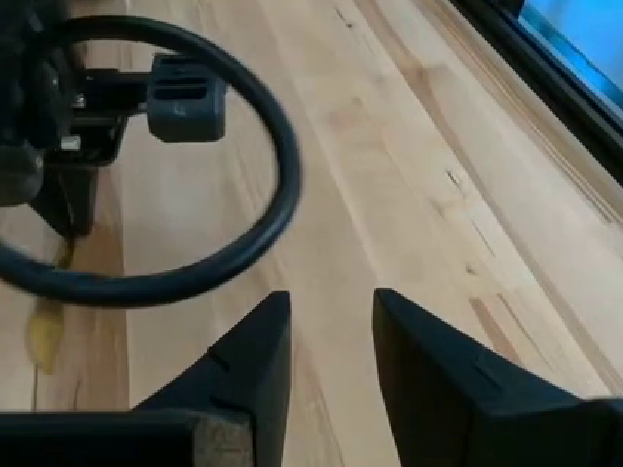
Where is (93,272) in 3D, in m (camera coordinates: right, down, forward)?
(-0.120, 0.022, 0.259)

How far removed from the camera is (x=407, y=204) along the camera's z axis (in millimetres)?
306

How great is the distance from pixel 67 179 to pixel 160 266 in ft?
0.220

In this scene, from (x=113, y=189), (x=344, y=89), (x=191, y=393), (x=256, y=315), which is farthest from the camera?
(x=344, y=89)

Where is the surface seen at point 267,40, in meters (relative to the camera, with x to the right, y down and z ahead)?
(-0.039, -0.168, 0.414)

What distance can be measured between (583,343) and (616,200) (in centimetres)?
11.8

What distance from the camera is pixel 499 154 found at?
13.38 inches

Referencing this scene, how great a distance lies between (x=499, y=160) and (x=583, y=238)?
7.5cm

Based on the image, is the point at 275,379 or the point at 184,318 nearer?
the point at 275,379

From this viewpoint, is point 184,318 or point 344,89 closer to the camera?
point 184,318

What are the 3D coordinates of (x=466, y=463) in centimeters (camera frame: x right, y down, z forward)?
(2.0, 3.0, 6.3)

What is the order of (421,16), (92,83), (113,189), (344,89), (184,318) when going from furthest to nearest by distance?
(421,16)
(344,89)
(113,189)
(184,318)
(92,83)

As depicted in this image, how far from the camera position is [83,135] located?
8.70 inches

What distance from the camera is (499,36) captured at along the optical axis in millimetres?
424

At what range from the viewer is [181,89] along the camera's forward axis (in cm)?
19.7

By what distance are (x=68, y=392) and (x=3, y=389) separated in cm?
3.1

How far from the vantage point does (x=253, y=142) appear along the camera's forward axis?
332 millimetres

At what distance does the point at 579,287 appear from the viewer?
275mm

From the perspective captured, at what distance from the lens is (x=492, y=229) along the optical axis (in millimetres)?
297

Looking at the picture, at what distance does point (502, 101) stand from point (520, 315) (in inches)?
7.58

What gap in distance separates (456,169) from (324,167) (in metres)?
0.089

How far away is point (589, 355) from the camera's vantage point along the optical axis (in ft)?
0.819

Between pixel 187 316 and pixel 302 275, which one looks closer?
pixel 187 316
